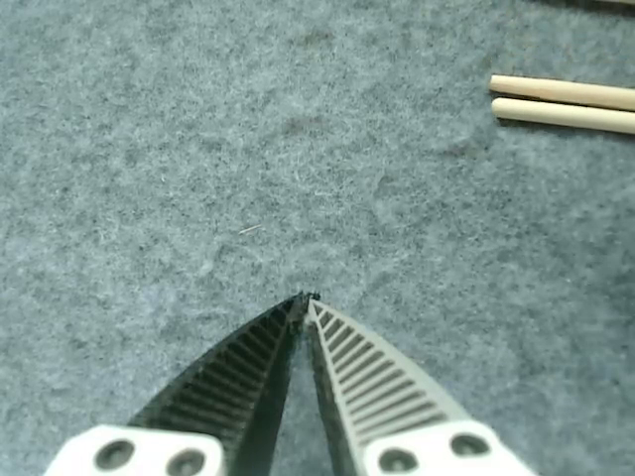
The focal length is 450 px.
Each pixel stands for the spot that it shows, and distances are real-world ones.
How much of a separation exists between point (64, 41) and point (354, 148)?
0.382 feet

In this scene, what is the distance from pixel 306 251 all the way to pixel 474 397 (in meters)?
0.065

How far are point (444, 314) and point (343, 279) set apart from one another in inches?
1.24

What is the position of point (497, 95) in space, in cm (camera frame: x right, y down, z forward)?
(5.5, -4.3, 13.7)

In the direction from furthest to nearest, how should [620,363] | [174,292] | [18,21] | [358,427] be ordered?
[18,21], [174,292], [620,363], [358,427]

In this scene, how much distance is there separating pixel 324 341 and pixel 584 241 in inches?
3.18

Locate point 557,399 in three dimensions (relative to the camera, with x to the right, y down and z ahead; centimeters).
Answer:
(6.6, 4.5, 12.4)

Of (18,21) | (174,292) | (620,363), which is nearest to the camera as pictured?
(620,363)

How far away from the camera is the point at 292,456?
0.132 metres

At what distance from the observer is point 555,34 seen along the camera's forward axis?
0.136 meters

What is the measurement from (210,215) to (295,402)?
6.5cm

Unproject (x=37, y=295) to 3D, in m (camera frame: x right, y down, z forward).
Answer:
(-0.097, 0.020, 0.155)

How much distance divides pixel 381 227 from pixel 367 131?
1.23 inches

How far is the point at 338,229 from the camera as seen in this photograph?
140 mm

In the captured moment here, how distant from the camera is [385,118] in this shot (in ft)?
0.466

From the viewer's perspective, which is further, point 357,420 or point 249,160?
point 249,160

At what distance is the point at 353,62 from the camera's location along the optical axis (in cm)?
14.6

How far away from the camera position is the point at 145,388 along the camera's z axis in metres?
0.146

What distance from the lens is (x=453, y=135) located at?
0.452ft

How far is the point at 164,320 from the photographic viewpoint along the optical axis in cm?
14.6

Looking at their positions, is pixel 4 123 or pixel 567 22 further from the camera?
pixel 4 123

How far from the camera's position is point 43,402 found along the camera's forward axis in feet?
0.493

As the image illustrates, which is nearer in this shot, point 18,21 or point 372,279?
point 372,279
